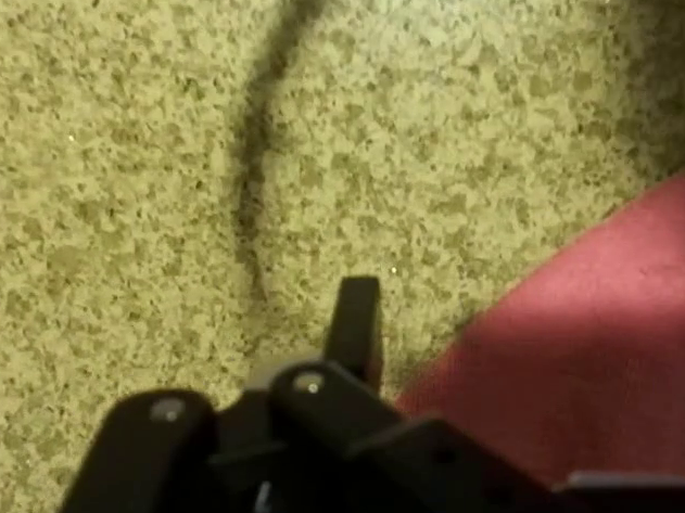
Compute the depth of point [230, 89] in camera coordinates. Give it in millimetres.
around 302 mm
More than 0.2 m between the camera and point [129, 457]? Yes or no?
no
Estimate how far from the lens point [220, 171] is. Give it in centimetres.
around 31.0 cm
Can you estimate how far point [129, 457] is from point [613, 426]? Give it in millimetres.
around 236 mm
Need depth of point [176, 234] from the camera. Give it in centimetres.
around 31.9 cm
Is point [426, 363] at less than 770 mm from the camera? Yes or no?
yes
